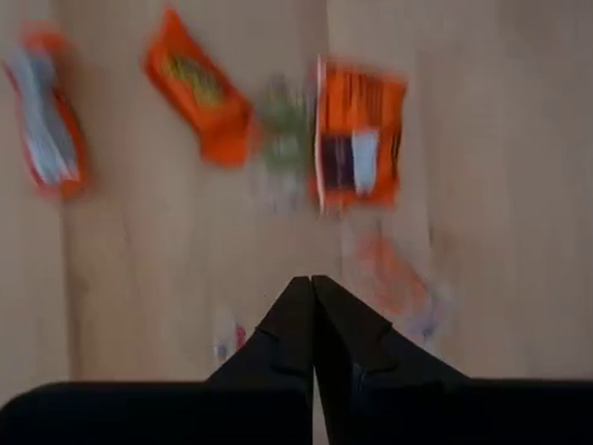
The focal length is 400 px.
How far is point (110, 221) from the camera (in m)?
0.199
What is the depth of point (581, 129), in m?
0.208
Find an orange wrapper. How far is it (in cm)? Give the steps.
Position in the image: (187, 78)
Opposite edges: (159, 31), (245, 158)
Apparent span = sqrt((245 - 159)**2 + (158 - 31)**2) = 153 px
Real span ~ 7.2 cm
Distance = focal length * real span / apparent span = 400 * 7.2 / 153 = 18.8 cm
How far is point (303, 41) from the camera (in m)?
0.205
